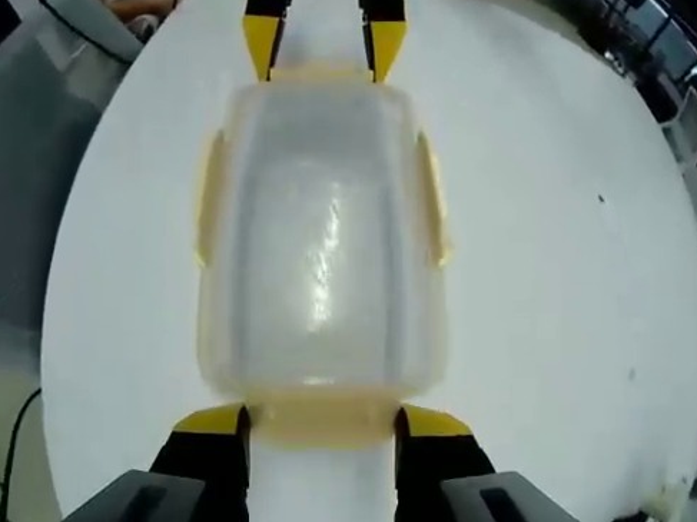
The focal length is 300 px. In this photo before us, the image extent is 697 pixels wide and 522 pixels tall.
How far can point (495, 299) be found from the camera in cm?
21.1

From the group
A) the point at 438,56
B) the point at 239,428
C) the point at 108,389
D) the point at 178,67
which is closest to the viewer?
the point at 239,428

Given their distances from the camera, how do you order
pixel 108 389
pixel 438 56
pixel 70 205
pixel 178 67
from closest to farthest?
pixel 108 389
pixel 70 205
pixel 178 67
pixel 438 56

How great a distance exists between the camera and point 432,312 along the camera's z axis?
202 mm

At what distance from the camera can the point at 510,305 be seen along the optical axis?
0.21 metres

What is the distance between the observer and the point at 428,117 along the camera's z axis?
256 millimetres

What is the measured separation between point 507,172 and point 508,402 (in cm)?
20.0

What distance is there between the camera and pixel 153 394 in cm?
16.3

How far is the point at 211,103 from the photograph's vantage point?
0.778ft

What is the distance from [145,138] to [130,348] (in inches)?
7.51

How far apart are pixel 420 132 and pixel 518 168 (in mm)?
106

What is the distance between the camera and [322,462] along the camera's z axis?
16.5cm

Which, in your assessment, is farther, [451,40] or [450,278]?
[451,40]

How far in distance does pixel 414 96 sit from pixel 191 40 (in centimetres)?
28.6

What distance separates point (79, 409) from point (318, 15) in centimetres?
50.3

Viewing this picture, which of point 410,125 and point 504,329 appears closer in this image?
point 504,329

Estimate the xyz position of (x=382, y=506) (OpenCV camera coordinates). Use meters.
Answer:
(0.029, 0.170, 0.159)

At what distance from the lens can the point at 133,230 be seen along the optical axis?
0.20 metres

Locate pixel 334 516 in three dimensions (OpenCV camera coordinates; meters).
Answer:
(-0.005, 0.175, 0.153)

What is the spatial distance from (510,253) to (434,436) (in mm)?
187

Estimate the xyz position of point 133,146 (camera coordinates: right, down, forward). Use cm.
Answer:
(-19.7, -11.1, 21.7)

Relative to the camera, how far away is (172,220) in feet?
0.66

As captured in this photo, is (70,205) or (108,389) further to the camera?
(70,205)
